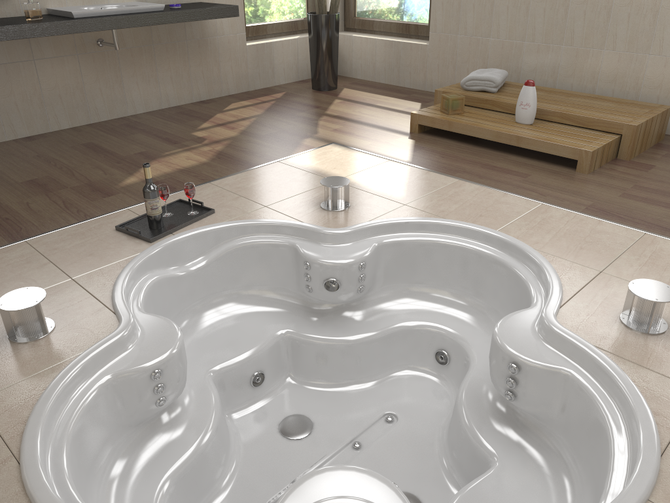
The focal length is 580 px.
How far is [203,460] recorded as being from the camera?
2.08m

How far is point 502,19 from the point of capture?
4.54 meters

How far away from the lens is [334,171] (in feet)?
11.2

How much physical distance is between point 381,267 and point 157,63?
115 inches

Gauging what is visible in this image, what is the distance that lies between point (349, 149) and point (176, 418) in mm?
2172

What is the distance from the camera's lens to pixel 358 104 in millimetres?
4840

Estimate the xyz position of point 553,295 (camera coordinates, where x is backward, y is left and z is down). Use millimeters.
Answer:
(-2136, -806, 163)

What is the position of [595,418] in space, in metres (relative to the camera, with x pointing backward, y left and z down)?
(-1.75, -0.79, 0.50)

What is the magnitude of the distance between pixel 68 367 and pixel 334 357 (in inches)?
46.5

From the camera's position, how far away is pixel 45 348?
1.92 m

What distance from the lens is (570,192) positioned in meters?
3.08

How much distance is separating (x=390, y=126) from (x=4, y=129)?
8.80ft

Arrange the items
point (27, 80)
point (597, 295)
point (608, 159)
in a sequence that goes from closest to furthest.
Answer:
point (597, 295) → point (608, 159) → point (27, 80)

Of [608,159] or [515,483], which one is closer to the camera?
[515,483]

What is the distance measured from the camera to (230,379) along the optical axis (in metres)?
2.48

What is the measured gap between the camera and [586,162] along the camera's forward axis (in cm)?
329

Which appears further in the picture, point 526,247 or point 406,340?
point 406,340

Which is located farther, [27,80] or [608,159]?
[27,80]

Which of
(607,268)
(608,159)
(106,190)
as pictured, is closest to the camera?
(607,268)

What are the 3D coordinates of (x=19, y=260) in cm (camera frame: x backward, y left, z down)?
(-246, 134, 4)

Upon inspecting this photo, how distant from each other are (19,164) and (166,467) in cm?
247

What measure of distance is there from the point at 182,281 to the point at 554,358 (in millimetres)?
1590

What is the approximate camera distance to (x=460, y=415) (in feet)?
7.21
